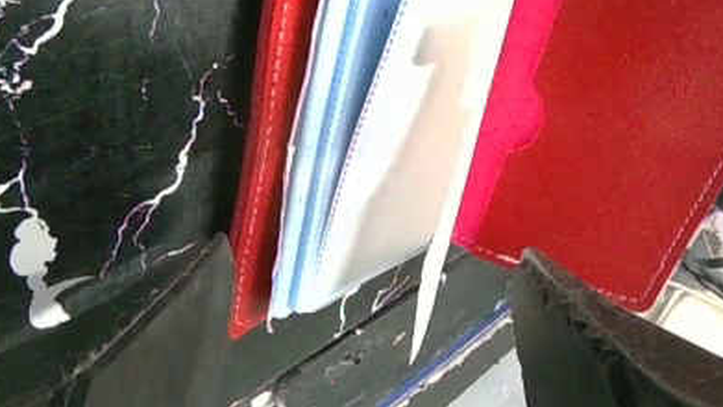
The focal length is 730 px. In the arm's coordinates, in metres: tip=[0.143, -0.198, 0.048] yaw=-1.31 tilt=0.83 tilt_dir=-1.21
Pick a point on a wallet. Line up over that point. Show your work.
Wallet: at (638, 65)
Where the gripper would land: (296, 200)
Gap right in the image ≈ 0.091 m
Gap up in the image ≈ 0.003 m
Image right, in the arm's axes = (cos(yaw), sin(yaw)) = (cos(-1.31), sin(-1.31)) = (0.258, -0.966)
Image up, in the arm's axes = (-sin(yaw), cos(yaw)) = (0.966, 0.258)
Move = gap right * image right + gap up * image up = 0.091 * (0.258, -0.966) + 0.003 * (0.966, 0.258) = (0.026, -0.087) m
Goal = tip + move = (0.143, -0.198) + (0.026, -0.087) = (0.169, -0.285) m
Distance to move = sqrt(0.026^2 + (-0.087)^2) = 0.091 m
Lined up before the move (within 0.02 m)? 0.091 >= 0.02, so no
